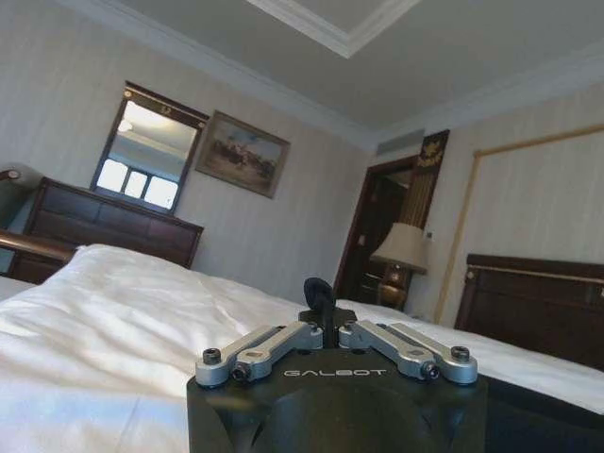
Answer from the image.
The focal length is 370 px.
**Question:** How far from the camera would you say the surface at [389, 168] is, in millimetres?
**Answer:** The surface at [389, 168] sits about 3810 mm away.

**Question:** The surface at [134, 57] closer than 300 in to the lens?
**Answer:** Yes

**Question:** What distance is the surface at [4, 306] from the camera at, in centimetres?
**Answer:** It's roughly 38.9 cm from the lens.

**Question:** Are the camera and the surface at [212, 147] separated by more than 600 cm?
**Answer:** No

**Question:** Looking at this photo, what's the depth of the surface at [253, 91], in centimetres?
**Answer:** Maybe 365.0 cm.

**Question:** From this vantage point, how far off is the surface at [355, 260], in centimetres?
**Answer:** Depth: 396.5 cm.

